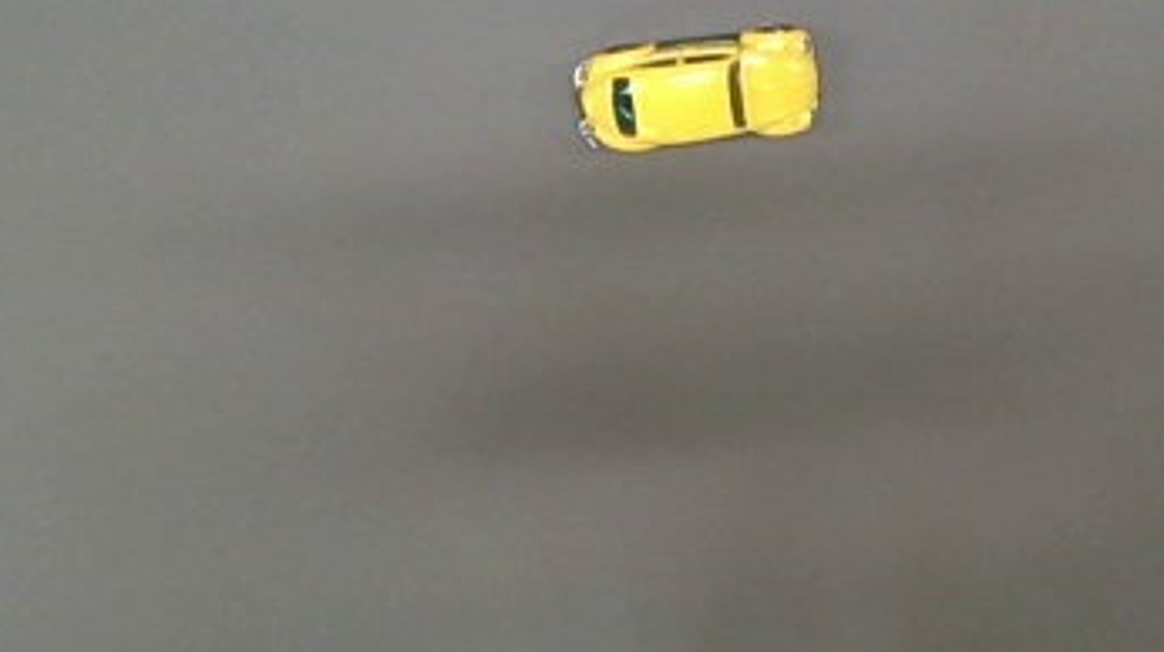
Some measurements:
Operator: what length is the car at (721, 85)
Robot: About 0.107 metres
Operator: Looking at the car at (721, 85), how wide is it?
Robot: About 0.045 metres
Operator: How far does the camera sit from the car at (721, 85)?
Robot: About 0.567 metres
